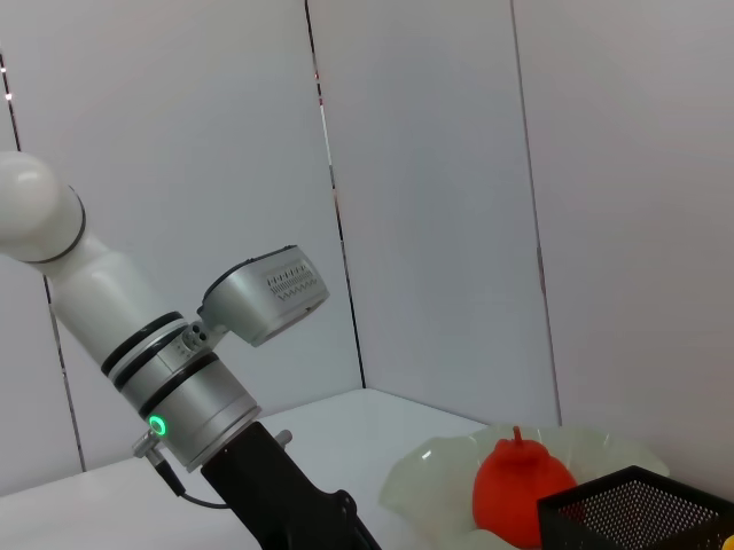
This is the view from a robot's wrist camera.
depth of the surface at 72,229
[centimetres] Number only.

43.7

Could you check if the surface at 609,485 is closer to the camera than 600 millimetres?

Yes

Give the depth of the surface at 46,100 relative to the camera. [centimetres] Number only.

84.2

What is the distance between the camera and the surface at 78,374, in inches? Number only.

34.6

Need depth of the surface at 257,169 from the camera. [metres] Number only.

0.968

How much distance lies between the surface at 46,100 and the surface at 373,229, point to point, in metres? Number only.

0.433

